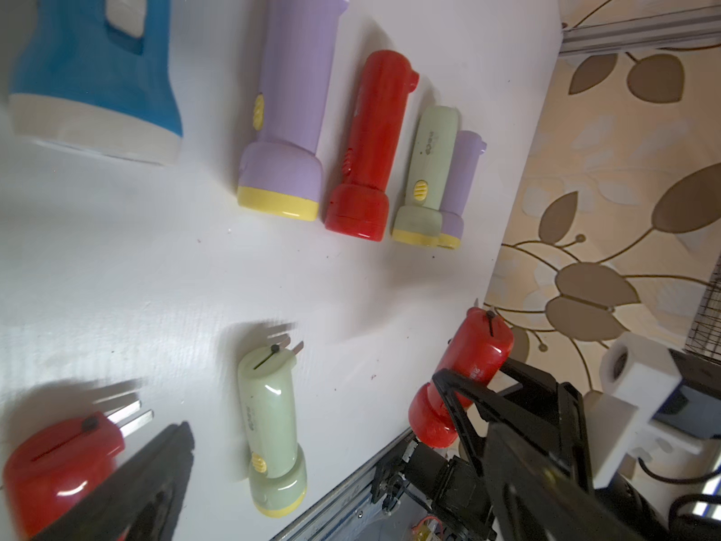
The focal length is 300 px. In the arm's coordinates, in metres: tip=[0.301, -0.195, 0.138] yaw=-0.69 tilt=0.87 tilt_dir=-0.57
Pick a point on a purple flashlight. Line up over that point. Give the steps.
Purple flashlight: pixel (280, 166)
Where the gripper would land: (173, 311)
Error right in the picture ≈ 0.050 m
Error up in the picture ≈ 0.072 m
Picture right, in the arm's axes = (cos(yaw), sin(yaw)) = (cos(-0.69), sin(-0.69)) = (0.771, -0.637)
Picture up, in the arm's axes = (-sin(yaw), cos(yaw)) = (0.637, 0.771)
Move = error right × picture right + error up × picture up = 0.050 × (0.771, -0.637) + 0.072 × (0.637, 0.771) = (0.084, 0.024) m
Target = tip + move = (0.301, -0.195) + (0.084, 0.024) = (0.385, -0.171) m
Length of the move = √(0.084² + 0.024²) = 0.087 m
Lined up to begin with (within 0.02 m)? 0.087 ≥ 0.02, so no
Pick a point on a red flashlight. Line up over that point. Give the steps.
Red flashlight: pixel (358, 209)
Where the gripper would land: (173, 311)
Error right in the picture ≈ 0.116 m
Error up in the picture ≈ 0.041 m
Picture right, in the arm's axes = (cos(yaw), sin(yaw)) = (cos(-0.69), sin(-0.69)) = (0.771, -0.637)
Picture up, in the arm's axes = (-sin(yaw), cos(yaw)) = (0.637, 0.771)
Move = error right × picture right + error up × picture up = 0.116 × (0.771, -0.637) + 0.041 × (0.637, 0.771) = (0.116, -0.042) m
Target = tip + move = (0.301, -0.195) + (0.116, -0.042) = (0.417, -0.237) m
Length of the move = √(0.116² + (-0.042)²) = 0.123 m
Lined up to begin with (within 0.02 m)? 0.123 ≥ 0.02, so no
